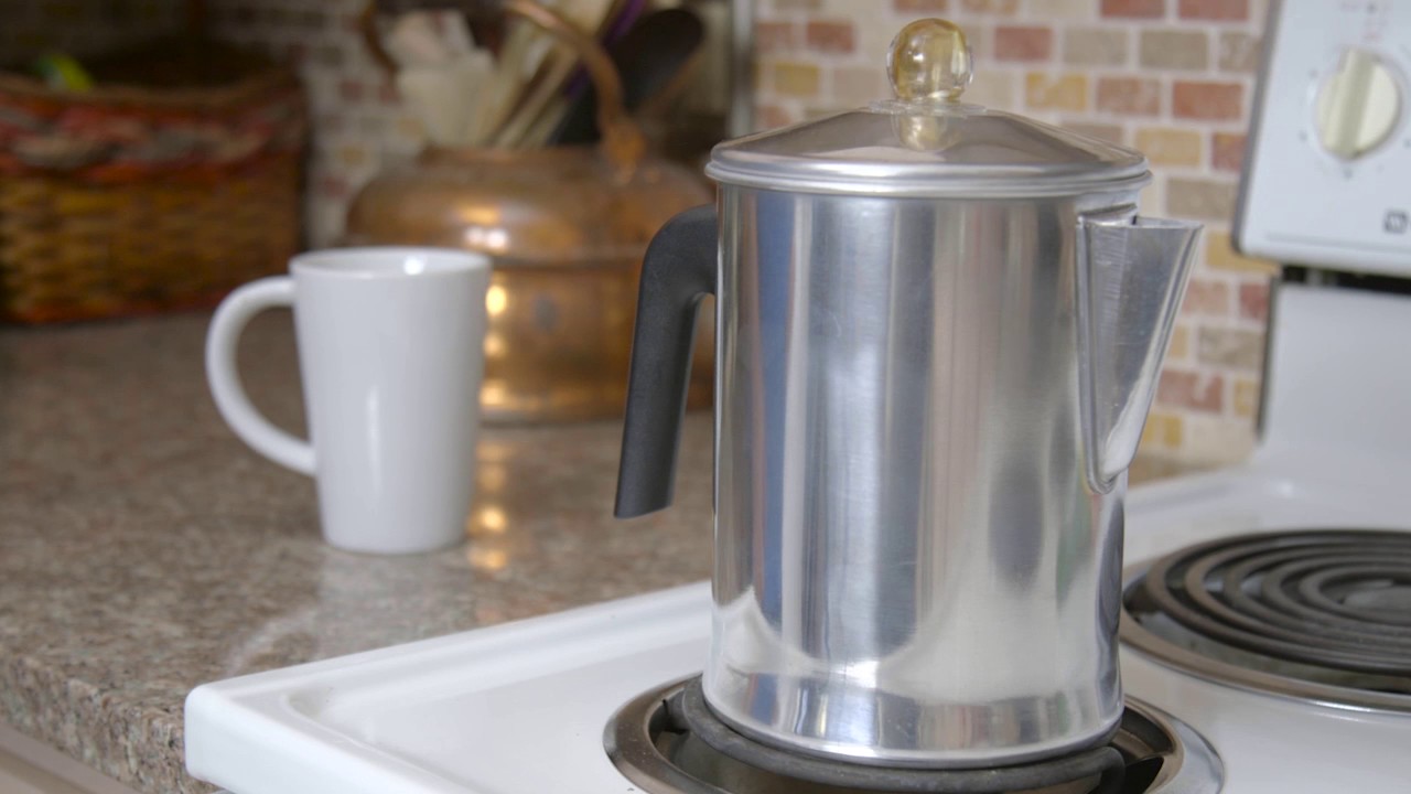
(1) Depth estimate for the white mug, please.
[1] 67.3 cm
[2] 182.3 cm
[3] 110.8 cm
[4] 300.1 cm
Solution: [3]
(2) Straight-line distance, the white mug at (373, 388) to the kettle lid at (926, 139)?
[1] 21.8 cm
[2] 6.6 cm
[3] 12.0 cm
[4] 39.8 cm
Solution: [4]
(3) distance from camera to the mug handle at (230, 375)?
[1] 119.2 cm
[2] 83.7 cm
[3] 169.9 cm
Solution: [1]
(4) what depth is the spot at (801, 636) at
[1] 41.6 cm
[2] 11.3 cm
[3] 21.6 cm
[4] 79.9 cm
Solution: [4]
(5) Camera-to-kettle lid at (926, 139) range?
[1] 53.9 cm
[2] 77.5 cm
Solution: [2]
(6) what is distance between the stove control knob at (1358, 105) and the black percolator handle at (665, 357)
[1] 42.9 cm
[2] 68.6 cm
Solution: [1]
